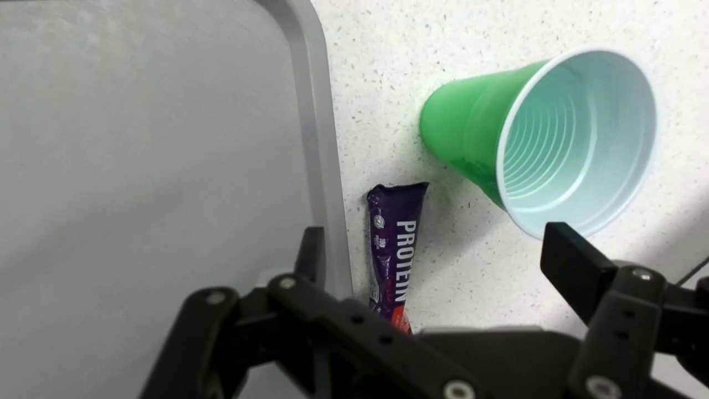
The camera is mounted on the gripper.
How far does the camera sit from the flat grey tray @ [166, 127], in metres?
0.240 m

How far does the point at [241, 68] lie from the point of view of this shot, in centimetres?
24.3 cm

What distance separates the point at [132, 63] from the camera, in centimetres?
22.6 cm

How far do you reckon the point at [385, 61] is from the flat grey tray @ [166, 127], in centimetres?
14.4 cm

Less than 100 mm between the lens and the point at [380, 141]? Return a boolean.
False

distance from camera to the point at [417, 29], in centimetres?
26.9 cm

